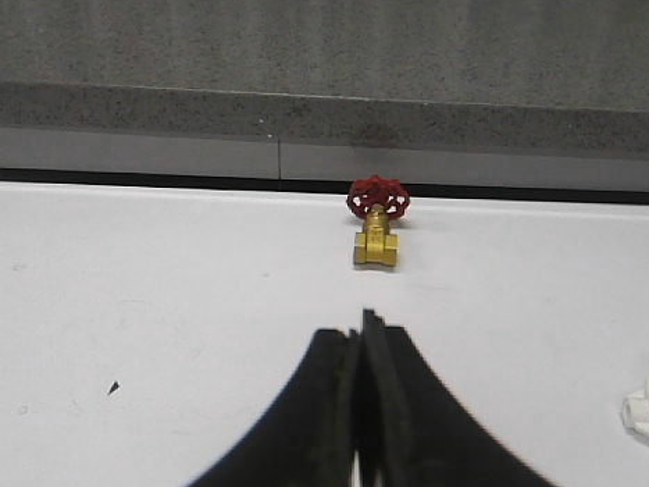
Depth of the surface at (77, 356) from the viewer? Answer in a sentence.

The surface at (77, 356) sits about 0.458 meters away.

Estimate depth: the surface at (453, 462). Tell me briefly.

0.077 meters or so.

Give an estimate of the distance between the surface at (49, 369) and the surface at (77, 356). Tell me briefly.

Approximately 0.018 meters.

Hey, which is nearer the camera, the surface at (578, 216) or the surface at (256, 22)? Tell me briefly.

The surface at (578, 216).

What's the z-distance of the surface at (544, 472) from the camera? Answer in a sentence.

It's 0.390 meters away.

